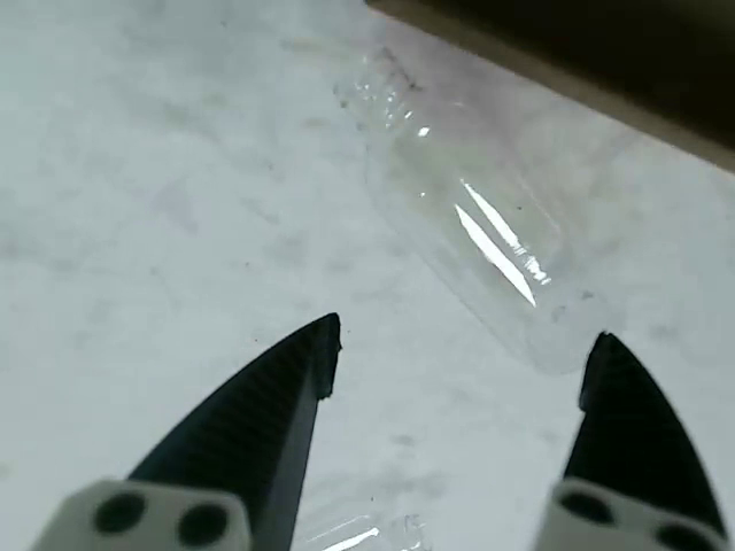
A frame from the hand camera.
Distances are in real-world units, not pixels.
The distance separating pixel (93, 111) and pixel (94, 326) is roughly 3.2 in.
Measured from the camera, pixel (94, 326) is 7.7 in away.
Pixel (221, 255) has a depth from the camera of 7.3 in.
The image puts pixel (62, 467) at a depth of 8.9 in.
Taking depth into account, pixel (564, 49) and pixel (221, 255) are 5.2 in apart.
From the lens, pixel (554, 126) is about 6.9 in away.
